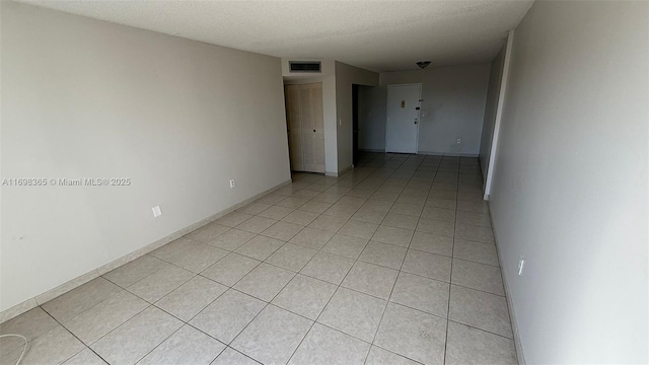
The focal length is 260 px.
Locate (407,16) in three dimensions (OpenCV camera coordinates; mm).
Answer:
(790, -1584, 2514)

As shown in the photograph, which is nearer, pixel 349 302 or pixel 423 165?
pixel 349 302

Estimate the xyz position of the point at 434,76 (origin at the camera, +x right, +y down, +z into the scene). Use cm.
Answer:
(283, -273, 677)

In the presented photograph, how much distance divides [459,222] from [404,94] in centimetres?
491

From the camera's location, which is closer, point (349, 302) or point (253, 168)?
point (349, 302)

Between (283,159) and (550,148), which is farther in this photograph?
(283,159)

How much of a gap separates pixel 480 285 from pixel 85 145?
3604mm

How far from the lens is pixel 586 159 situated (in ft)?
3.50

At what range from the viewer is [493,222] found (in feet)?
10.5

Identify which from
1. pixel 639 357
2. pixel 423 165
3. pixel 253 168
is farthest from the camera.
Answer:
pixel 423 165

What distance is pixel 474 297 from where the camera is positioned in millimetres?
2057

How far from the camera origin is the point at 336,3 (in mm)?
2133

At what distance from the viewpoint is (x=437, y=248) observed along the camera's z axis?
2.75 meters

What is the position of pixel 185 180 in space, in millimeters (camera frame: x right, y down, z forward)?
(-1711, -19, 3229)

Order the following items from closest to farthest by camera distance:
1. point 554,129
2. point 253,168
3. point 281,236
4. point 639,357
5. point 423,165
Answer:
point 639,357
point 554,129
point 281,236
point 253,168
point 423,165

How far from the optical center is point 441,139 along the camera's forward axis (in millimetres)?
7113

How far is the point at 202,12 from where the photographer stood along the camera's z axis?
87.7 inches

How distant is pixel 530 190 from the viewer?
178cm

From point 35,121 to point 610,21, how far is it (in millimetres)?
3456

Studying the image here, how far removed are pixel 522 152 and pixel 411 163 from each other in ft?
14.4

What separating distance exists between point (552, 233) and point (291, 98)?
16.5 ft

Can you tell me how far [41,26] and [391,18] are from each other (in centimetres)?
289

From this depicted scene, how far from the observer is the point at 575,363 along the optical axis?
0.98 m
